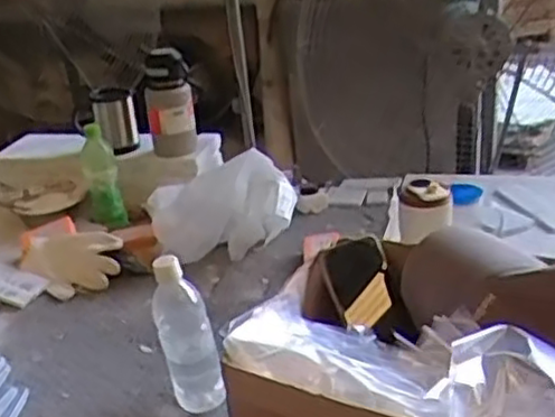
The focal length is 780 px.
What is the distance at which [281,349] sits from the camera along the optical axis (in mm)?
727

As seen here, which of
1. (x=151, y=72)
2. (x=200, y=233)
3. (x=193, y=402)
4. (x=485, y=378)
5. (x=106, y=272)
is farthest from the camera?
(x=151, y=72)

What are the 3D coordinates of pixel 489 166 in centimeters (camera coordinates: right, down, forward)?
(57.0, -11.3, 211.4)

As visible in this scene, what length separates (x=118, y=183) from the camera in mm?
1497

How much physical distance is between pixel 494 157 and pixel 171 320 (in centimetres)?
132.5

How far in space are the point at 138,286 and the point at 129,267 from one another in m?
0.035

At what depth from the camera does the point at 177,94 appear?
4.889 feet

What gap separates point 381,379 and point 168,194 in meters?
0.788

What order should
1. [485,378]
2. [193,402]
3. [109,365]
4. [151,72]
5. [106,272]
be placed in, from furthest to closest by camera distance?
1. [151,72]
2. [106,272]
3. [109,365]
4. [193,402]
5. [485,378]

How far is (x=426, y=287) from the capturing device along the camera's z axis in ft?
2.730

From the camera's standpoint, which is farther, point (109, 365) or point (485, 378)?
point (109, 365)

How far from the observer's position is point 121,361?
3.573 ft

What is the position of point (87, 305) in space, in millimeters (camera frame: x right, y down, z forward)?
(-304, 155, 1250)

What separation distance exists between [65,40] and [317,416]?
2444 millimetres

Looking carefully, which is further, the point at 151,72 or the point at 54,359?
the point at 151,72

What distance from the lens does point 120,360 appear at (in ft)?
3.576

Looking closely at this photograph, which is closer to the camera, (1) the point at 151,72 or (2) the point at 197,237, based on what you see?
(2) the point at 197,237

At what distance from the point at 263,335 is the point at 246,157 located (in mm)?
587

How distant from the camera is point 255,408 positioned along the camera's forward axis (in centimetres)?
70.4

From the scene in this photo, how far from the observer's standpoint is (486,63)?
145.3cm

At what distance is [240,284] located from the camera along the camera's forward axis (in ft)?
4.070

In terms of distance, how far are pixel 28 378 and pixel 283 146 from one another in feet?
6.515

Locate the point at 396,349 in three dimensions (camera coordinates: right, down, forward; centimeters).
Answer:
(11.8, 13.9, 77.8)
